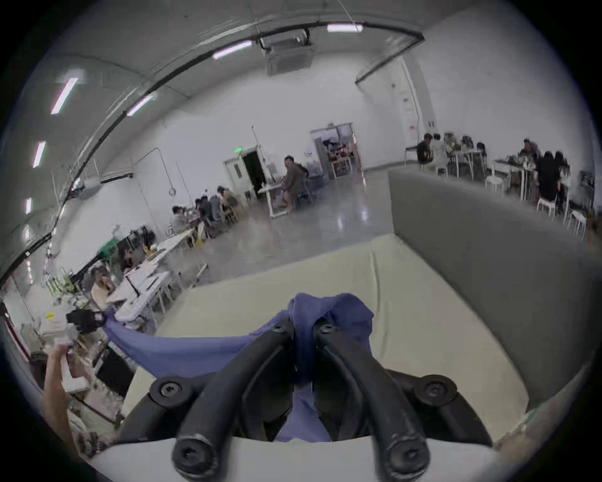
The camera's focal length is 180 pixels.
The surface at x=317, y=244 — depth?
approx. 2.700m
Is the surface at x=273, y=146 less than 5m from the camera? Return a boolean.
false
